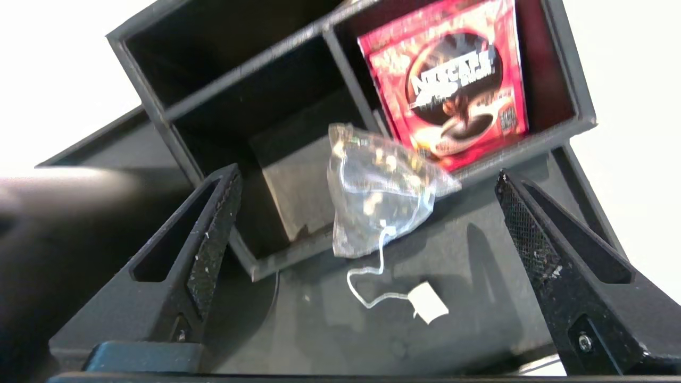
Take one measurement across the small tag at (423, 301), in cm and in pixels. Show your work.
Physical size ≈ 2.2 cm
Edges: (414, 288), (435, 318)
Apparent size = sqrt((435 - 414)^2 + (318 - 288)^2) = 37 px
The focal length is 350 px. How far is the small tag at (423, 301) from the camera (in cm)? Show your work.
Depth = focal length * physical size / apparent size = 350 * 2.2 / 37 = 20.8 cm
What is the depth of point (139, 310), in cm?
6.5
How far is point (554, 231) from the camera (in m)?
0.09
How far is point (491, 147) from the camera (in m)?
0.18
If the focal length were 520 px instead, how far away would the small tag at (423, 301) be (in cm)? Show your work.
Depth = focal length * physical size / apparent size = 520 * 2.2 / 37 = 30.9 cm
